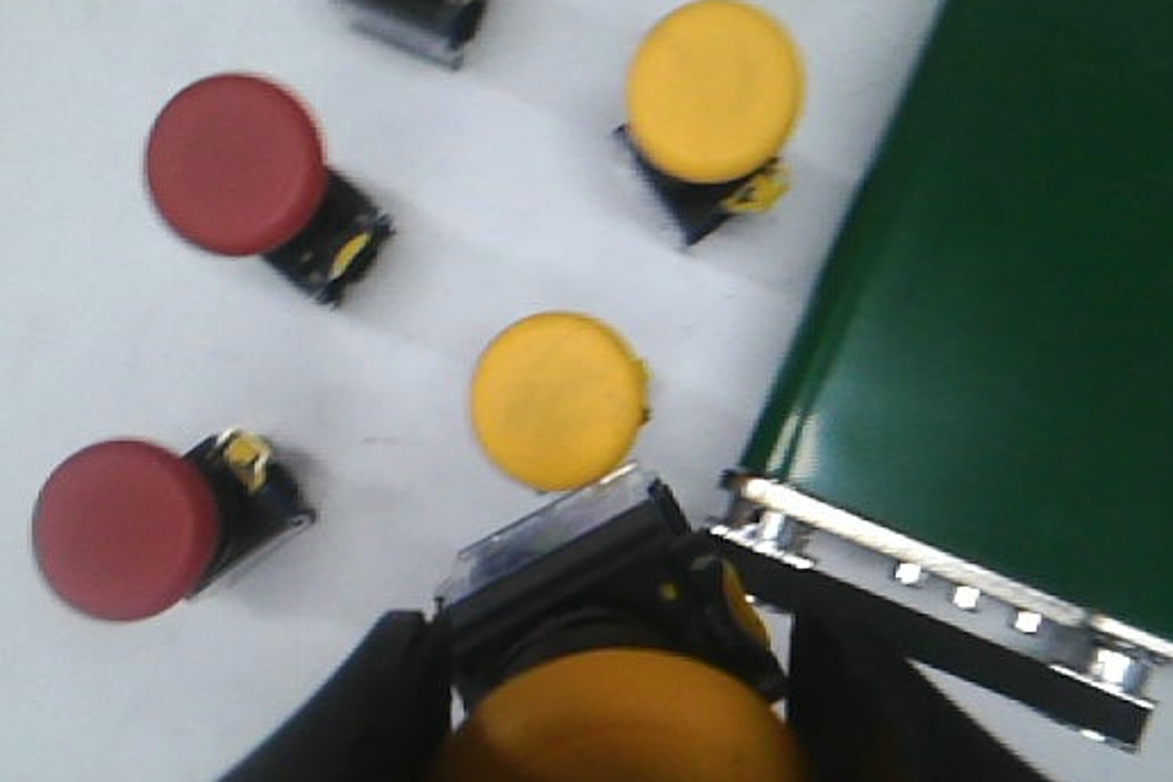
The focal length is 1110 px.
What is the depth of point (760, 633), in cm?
14.5
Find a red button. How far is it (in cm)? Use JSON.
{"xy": [126, 517], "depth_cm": 23.7}
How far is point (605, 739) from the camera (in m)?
0.103
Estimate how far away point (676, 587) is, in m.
0.140
